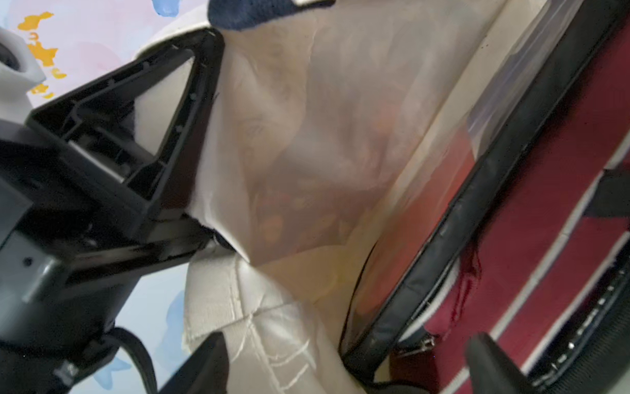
[INFO] pixel (x=244, y=336) range from camera (centimetres): 18.1
[INFO] true distance pixel (x=244, y=336) to pixel (x=183, y=353) (centimetres): 39.4
[INFO] sensor-to-pixel (x=607, y=3) distance (centimetres): 10.2
[INFO] depth reading for pixel (x=215, y=227) (centimetres): 18.4
[INFO] real distance pixel (x=589, y=90) to pixel (x=215, y=227) (centimetres): 17.2
[INFO] pixel (x=589, y=90)/pixel (x=183, y=353) farther from lens: pixel (x=183, y=353)
[INFO] pixel (x=255, y=349) z distance from camera (centimetres): 17.8
[INFO] line length pixel (x=607, y=3) to pixel (x=255, y=349) (centimetres): 19.6
